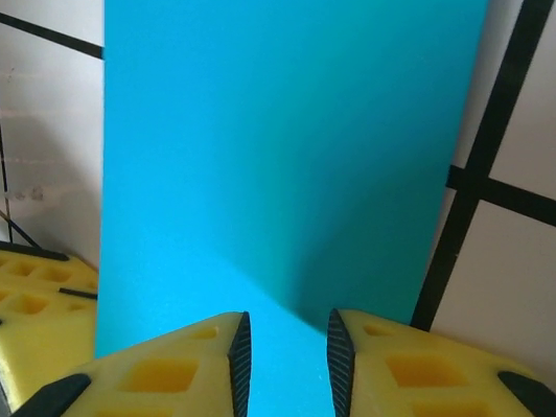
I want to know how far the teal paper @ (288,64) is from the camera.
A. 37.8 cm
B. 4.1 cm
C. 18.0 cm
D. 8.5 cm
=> D. 8.5 cm
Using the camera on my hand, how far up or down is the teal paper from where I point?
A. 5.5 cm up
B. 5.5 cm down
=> A. 5.5 cm up
